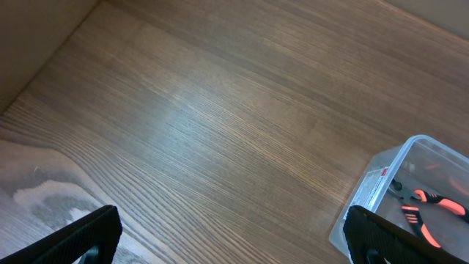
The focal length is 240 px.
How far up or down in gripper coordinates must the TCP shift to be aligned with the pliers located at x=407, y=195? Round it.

18 cm down.

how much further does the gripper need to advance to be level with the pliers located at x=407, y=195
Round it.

Around 21 cm.

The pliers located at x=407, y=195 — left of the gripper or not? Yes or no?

No.

